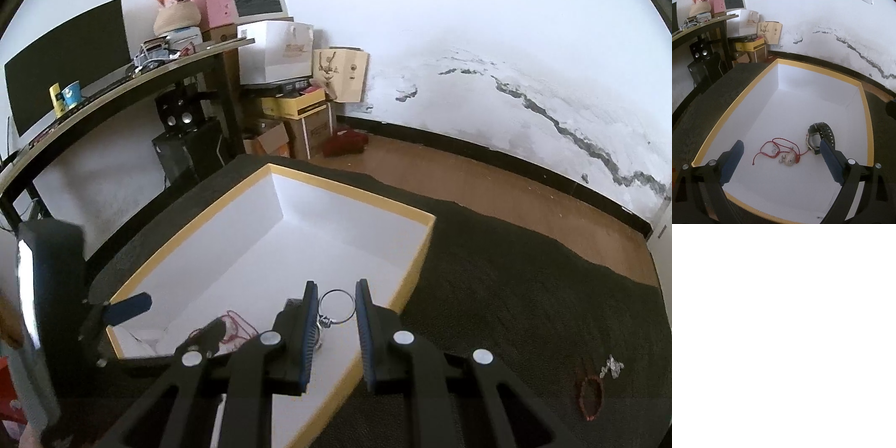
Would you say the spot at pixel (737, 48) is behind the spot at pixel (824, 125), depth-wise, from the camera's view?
yes
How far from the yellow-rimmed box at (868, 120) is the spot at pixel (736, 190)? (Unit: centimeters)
~29.0 cm
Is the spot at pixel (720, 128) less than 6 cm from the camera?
no
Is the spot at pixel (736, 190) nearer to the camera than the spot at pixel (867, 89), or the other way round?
the spot at pixel (736, 190)
